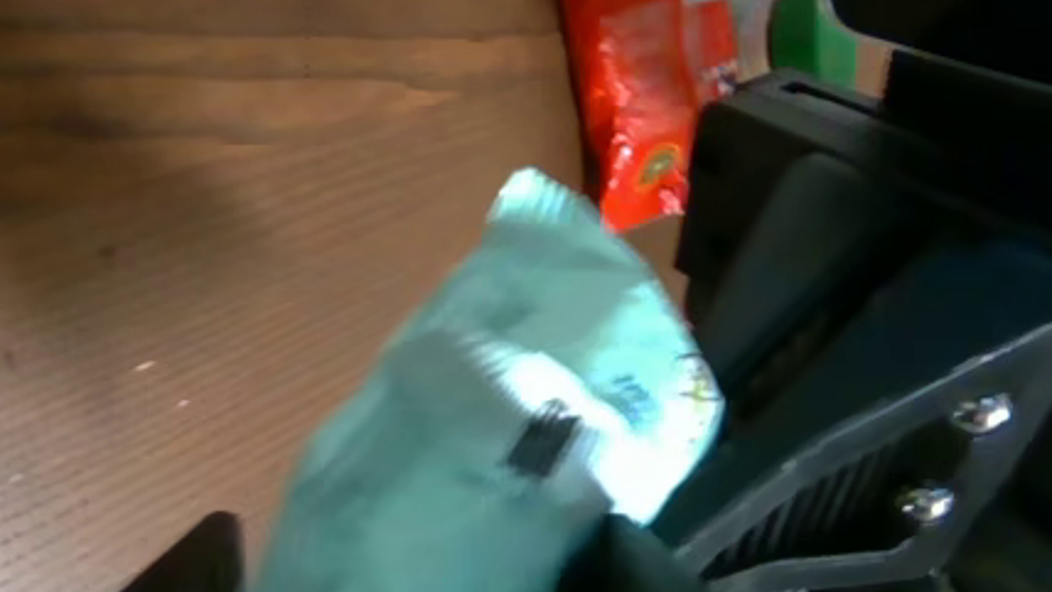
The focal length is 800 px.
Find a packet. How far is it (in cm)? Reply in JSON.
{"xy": [475, 443], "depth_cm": 8.1}
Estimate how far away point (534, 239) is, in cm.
9.7
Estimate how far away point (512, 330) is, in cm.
8.7
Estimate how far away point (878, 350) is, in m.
0.11
